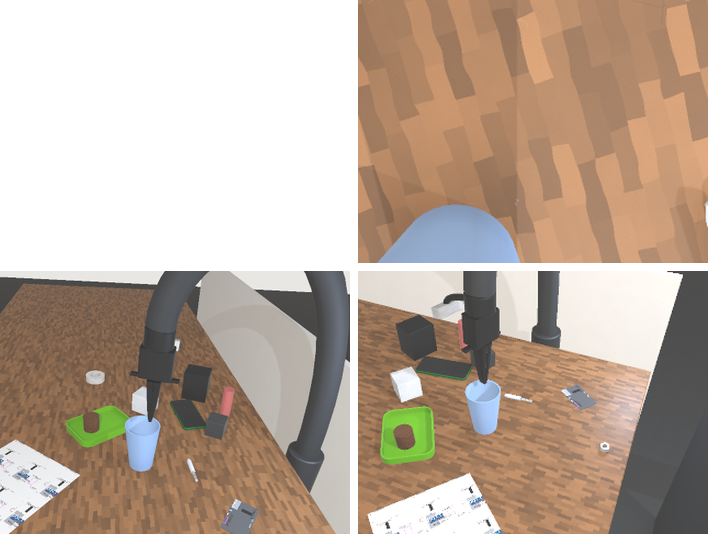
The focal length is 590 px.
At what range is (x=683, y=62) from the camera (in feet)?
0.82

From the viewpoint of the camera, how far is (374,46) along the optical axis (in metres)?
0.24

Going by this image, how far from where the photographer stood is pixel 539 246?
0.26 metres

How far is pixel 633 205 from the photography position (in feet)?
0.86

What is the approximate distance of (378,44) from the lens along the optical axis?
24.4cm

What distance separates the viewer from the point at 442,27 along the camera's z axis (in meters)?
0.24
